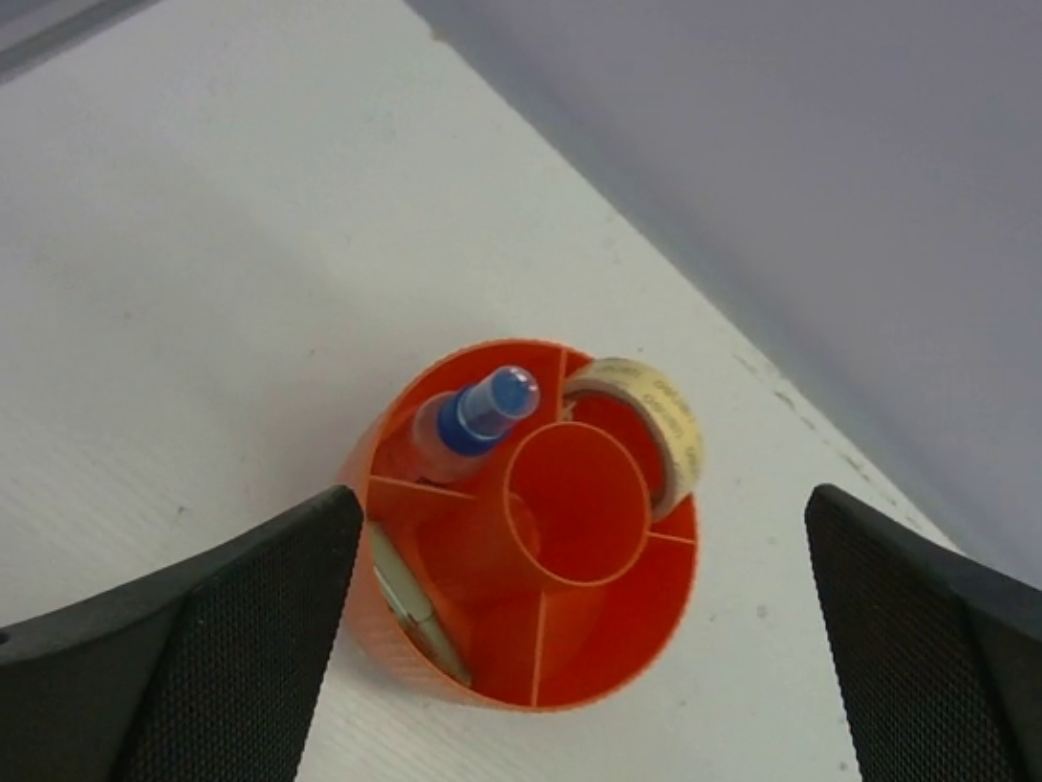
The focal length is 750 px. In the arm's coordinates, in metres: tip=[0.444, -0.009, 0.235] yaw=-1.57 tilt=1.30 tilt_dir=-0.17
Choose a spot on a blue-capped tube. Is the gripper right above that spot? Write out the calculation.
Blue-capped tube: pixel (474, 414)
Going straight down, the gripper lands at: (381, 626)
Error right in the picture ≈ 0.007 m
Error up in the picture ≈ 0.060 m
Picture right, in the arm's axes = (cos(yaw), sin(yaw)) = (cos(-1.57), sin(-1.57)) = (0.001, -1.000)
Picture up, in the arm's axes = (-sin(yaw), cos(yaw)) = (1.000, 0.001)
Move = error right × picture right + error up × picture up = 0.007 × (0.001, -1.000) + 0.060 × (1.000, 0.001) = (0.060, -0.007) m
New position = tip + move = (0.444, -0.009) + (0.060, -0.007) = (0.504, -0.016) m
Length of the move = √(0.060² + (-0.007)²) = 0.060 m
Lined up (within 0.02 m)? 0.060 ≥ 0.02, so no
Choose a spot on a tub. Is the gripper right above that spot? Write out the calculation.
Tub: pixel (535, 702)
Going straight down, the gripper lands at: (381, 626)
Error right in the picture ≈ 0.058 m
Error up in the picture ≈ -0.023 m
Picture right, in the arm's axes = (cos(yaw), sin(yaw)) = (cos(-1.57), sin(-1.57)) = (0.001, -1.000)
Picture up, in the arm's axes = (-sin(yaw), cos(yaw)) = (1.000, 0.001)
Move = error right × picture right + error up × picture up = 0.058 × (0.001, -1.000) + (-0.023) × (1.000, 0.001) = (-0.023, -0.058) m
New position = tip + move = (0.444, -0.009) + (-0.023, -0.058) = (0.421, -0.067) m
Length of the move = √((-0.023)² + (-0.058)²) = 0.062 m
Lined up (within 0.02 m)? 0.062 ≥ 0.02, so no
